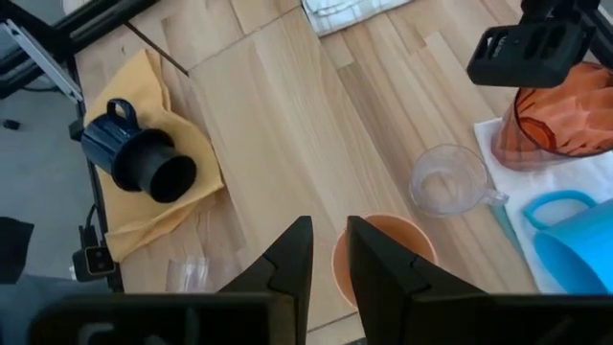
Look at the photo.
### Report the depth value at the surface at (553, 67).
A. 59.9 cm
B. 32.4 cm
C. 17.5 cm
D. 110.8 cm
C.

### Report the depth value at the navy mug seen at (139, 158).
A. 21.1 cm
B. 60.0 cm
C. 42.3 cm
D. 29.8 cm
C.

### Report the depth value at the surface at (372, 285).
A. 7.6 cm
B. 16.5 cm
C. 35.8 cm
A.

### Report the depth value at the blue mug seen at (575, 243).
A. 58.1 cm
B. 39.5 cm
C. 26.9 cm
C.

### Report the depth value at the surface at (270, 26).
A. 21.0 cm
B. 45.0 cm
B.

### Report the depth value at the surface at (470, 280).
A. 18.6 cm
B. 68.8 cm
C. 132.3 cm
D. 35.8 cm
D.

